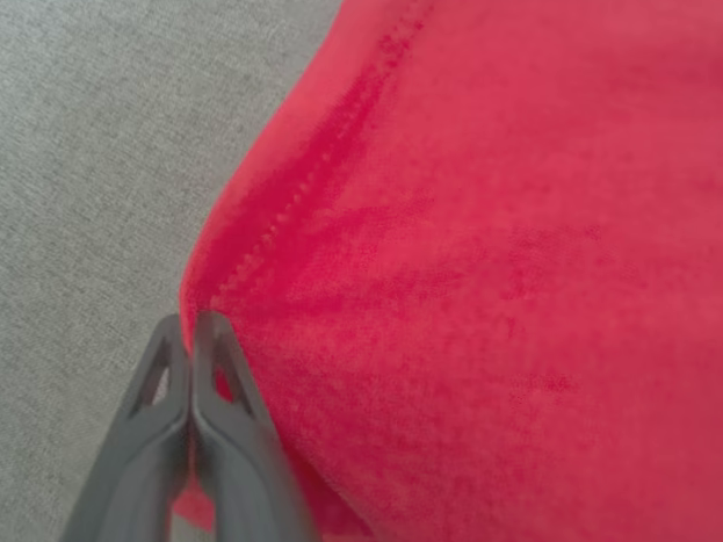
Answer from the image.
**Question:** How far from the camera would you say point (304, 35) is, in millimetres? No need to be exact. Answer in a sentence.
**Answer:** The z-distance from the camera to point (304, 35) is 181 mm.

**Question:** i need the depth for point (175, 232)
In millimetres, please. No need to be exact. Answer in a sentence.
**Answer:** Seen from the camera, point (175, 232) lies at a depth of 160 mm.

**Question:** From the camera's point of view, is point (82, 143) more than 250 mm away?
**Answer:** No

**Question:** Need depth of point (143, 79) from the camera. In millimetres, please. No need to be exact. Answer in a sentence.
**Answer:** In this image, the depth of point (143, 79) is roughly 176 mm.

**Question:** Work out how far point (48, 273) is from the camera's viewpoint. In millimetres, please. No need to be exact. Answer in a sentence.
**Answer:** The distance from the camera to point (48, 273) is 157 mm.

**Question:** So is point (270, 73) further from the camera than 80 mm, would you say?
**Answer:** Yes

